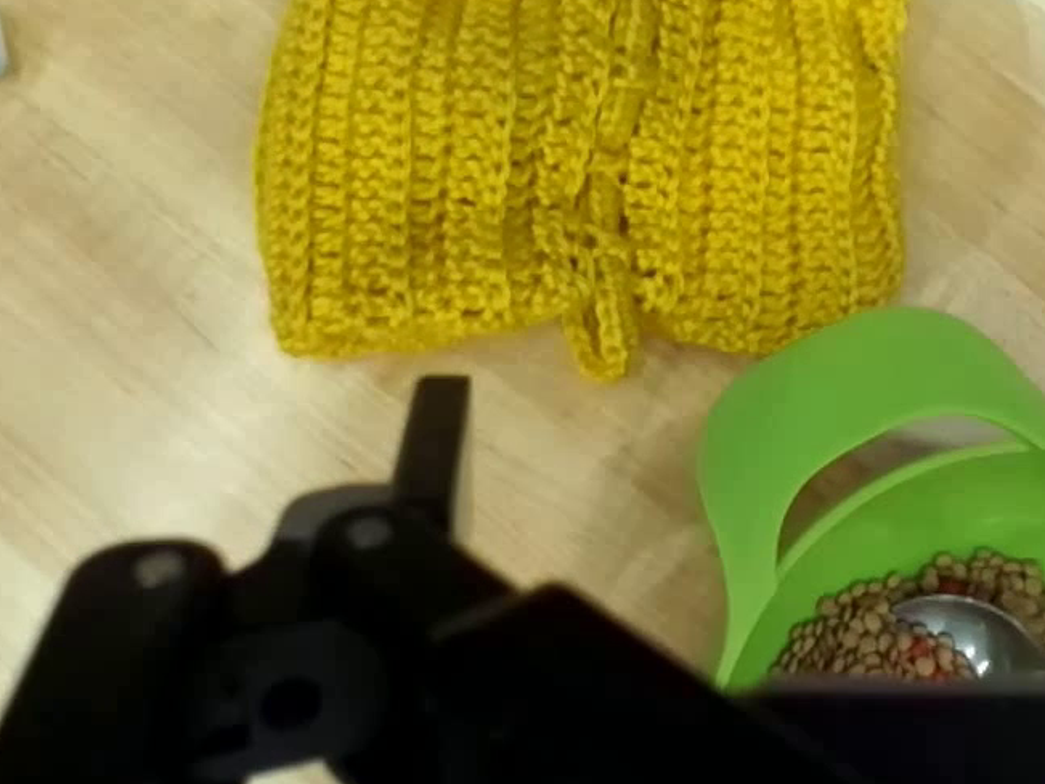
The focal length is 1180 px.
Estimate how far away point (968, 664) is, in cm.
36.1
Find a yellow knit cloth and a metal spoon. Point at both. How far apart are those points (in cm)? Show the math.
Yellow knit cloth: pixel (575, 129), depth ≈ 34.9 cm
Metal spoon: pixel (1004, 651), depth ≈ 36.0 cm
Gap in the image plane ≈ 20.5 cm
Depth gap = 36.0 − 34.9 = 1.1 cm
Distance = √(gap in the image plane² + depth gap²) = √(20.5² + 1.1²) = 20.5 cm
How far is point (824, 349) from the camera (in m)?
0.30
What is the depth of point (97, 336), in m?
0.36
